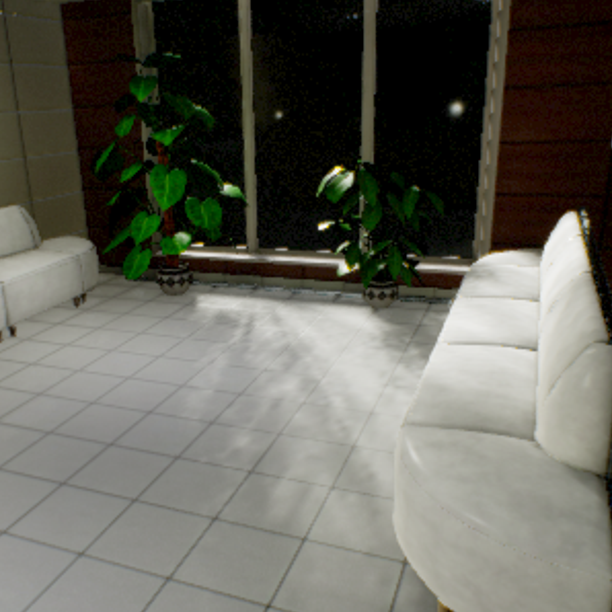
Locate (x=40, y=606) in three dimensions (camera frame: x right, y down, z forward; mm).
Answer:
(-1194, 1350, 2774)

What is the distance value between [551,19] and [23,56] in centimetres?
544

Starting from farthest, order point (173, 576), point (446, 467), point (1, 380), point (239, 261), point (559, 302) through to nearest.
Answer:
point (239, 261)
point (1, 380)
point (559, 302)
point (173, 576)
point (446, 467)

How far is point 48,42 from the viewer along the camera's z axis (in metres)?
7.57

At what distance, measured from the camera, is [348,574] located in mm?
3047

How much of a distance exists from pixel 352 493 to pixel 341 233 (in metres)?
3.96

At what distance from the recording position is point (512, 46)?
6488 millimetres

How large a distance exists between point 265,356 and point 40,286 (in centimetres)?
255

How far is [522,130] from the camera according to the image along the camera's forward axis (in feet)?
21.9

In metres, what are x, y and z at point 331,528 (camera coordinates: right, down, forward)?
(0.12, 1.16, 3.37)

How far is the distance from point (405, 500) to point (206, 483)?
4.54 feet

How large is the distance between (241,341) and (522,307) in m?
2.45

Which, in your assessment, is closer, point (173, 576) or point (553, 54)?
point (173, 576)

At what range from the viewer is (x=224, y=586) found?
9.65 ft

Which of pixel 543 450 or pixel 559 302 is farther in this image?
pixel 559 302

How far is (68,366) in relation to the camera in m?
5.48

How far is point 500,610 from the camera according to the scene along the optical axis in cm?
244

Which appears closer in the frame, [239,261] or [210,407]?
[210,407]

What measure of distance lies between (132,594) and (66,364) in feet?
10.1

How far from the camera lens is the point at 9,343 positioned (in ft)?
19.8

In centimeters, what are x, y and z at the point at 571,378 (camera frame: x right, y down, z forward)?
(108, 31, 284)

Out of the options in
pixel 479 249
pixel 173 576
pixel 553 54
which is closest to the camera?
pixel 173 576

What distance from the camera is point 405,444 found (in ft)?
9.98
